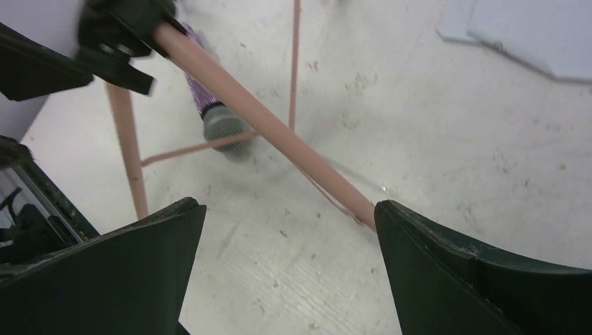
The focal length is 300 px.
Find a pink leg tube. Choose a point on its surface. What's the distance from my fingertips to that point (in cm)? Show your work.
Where the fingertips would meet: pixel (287, 204), depth ≈ 14.9 cm
Pink leg tube: pixel (190, 57), depth ≈ 14.5 cm
Ahead = object depth - fingertip depth = 14.5 - 14.9 = -0.4 cm
Right of the fingertips ≈ -4.7 cm
Down from the fingertips ≈ -7.1 cm
Straight-line distance = √(ahead² + right² + down²) = √((-0.4)² + (-4.7)² + (-7.1)²) = 8.5 cm
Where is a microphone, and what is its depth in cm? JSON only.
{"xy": [225, 125], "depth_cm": 35.3}
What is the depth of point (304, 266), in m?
0.316
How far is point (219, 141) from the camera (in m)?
0.356
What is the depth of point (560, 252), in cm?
24.0
